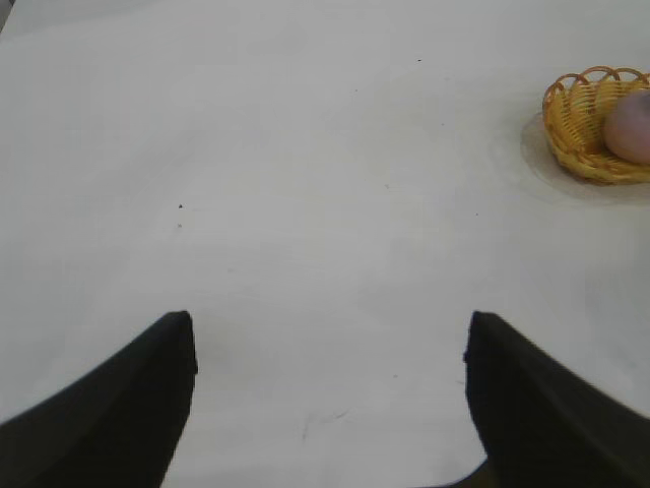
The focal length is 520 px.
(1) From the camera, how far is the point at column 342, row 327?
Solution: 15.4 in
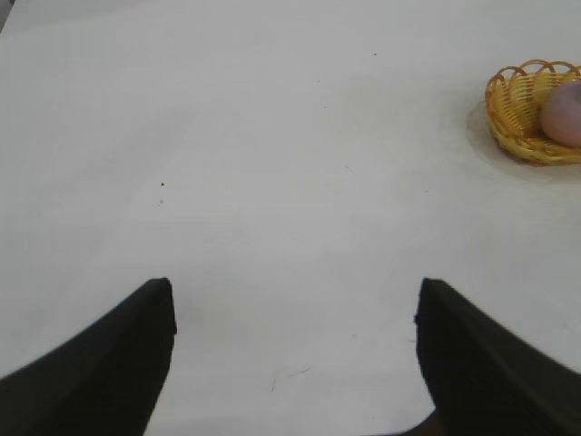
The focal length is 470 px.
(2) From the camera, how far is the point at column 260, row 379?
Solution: 13.9 in
